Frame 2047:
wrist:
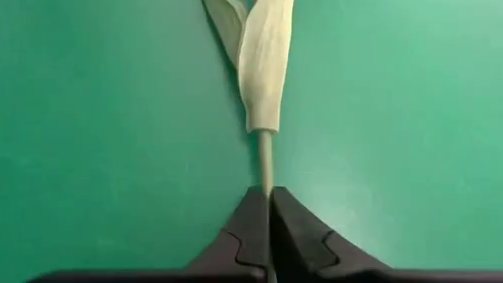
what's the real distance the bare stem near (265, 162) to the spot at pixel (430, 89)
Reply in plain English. That's roughly 7cm.
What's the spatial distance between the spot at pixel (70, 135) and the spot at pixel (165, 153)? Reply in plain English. About 3cm.
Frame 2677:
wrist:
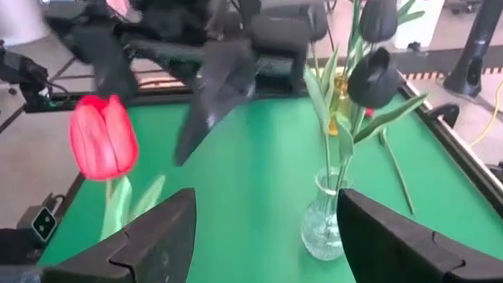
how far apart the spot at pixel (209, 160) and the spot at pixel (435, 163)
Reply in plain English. I'd say 44cm.
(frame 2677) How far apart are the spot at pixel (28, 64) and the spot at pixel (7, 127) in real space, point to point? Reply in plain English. That's roughly 213cm.
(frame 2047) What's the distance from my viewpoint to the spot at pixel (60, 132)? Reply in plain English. Approximately 11cm.
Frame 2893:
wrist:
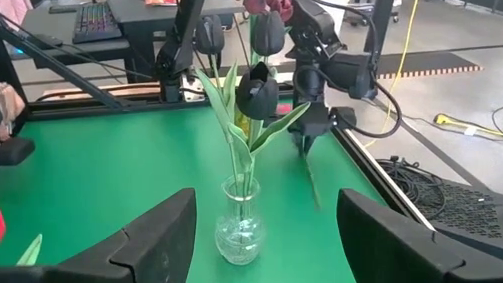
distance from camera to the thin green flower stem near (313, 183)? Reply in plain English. Roughly 63cm.
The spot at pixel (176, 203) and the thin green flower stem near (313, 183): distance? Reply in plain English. Around 56cm, point to point.
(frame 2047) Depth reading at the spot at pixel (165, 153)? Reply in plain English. Estimated at 11cm.
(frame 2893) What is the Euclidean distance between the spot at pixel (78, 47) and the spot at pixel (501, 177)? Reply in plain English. Straight line: 239cm.
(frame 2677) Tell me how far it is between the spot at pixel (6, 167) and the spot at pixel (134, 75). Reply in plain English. Straight line: 237cm.
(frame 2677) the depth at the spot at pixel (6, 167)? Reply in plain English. Its depth is about 203cm.
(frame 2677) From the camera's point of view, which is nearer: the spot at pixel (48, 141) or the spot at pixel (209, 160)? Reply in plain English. The spot at pixel (209, 160) is nearer.
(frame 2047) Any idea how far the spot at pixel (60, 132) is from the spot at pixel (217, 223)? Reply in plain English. Approximately 6cm.
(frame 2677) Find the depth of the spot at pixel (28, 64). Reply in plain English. Its depth is about 80cm.
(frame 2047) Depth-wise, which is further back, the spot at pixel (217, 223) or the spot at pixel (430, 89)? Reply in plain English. The spot at pixel (430, 89), by depth.
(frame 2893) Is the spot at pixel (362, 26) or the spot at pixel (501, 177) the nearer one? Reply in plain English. Pretty sure it's the spot at pixel (501, 177).
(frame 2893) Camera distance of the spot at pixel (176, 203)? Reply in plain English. It's roughly 9cm from the lens.
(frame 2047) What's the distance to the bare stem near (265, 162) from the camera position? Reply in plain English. Depth: 11cm.
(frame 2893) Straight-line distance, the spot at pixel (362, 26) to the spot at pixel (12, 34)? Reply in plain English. ~459cm
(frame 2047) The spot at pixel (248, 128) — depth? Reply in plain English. 11cm or so.
